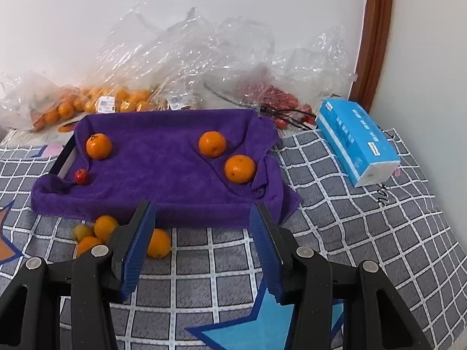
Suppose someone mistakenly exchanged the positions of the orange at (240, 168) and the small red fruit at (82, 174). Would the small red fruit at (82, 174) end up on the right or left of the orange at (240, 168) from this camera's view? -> Right.
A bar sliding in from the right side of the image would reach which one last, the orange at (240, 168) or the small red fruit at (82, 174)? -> The small red fruit.
